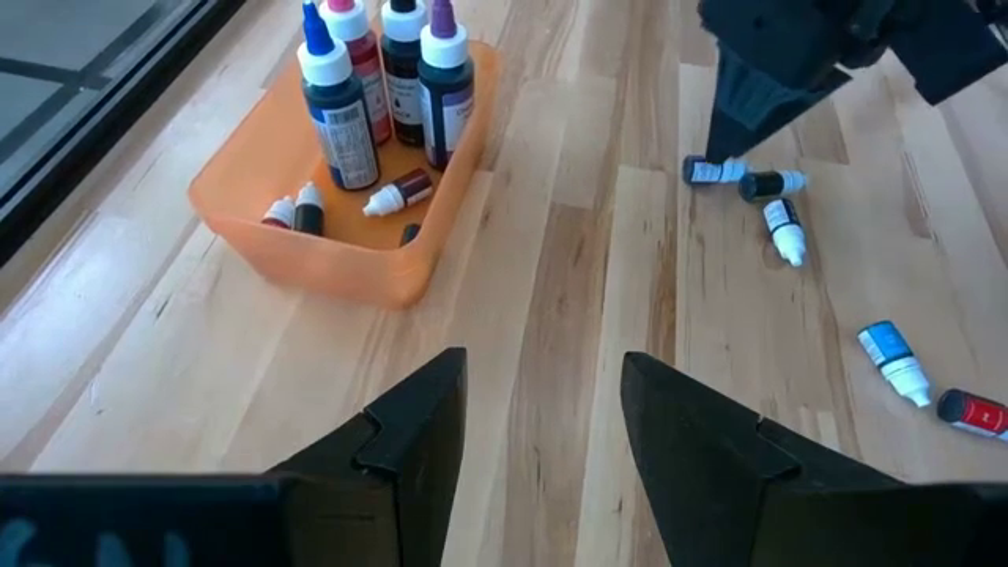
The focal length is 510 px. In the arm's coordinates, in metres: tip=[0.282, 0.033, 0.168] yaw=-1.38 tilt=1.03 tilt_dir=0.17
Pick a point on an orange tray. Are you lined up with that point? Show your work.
Orange tray: pixel (259, 237)
Where the gripper would land if lowered vertically: (518, 550)
Offset right in the image ≈ -0.137 m
Offset up in the image ≈ 0.133 m
Image right, in the arm's axes = (cos(yaw), sin(yaw)) = (cos(-1.38), sin(-1.38)) = (0.190, -0.982)
Image up, in the arm's axes = (-sin(yaw), cos(yaw)) = (0.982, 0.190)
Move = offset right × image right + offset up × image up = -0.137 × (0.190, -0.982) + 0.133 × (0.982, 0.190) = (0.105, 0.160) m
Goal = tip + move = (0.282, 0.033) + (0.105, 0.160) = (0.387, 0.193) m
Distance to move = √(0.105² + 0.160²) = 0.191 m
Lined up (within 0.02 m)? 0.191 ≥ 0.02, so no
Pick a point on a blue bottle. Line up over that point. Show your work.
Blue bottle: pixel (892, 358)
Where the gripper would land if lowered vertically: (518, 550)
Offset right in the image ≈ 0.210 m
Offset up in the image ≈ 0.094 m
Image right, in the arm's axes = (cos(yaw), sin(yaw)) = (cos(-1.38), sin(-1.38)) = (0.190, -0.982)
Image up, in the arm's axes = (-sin(yaw), cos(yaw)) = (0.982, 0.190)
Move = offset right × image right + offset up × image up = 0.210 × (0.190, -0.982) + 0.094 × (0.982, 0.190) = (0.132, -0.188) m
Goal = tip + move = (0.282, 0.033) + (0.132, -0.188) = (0.414, -0.155) m
Distance to move = √(0.132² + (-0.188)²) = 0.230 m
Lined up already (within 0.02 m)? 0.230 ≥ 0.02, so no
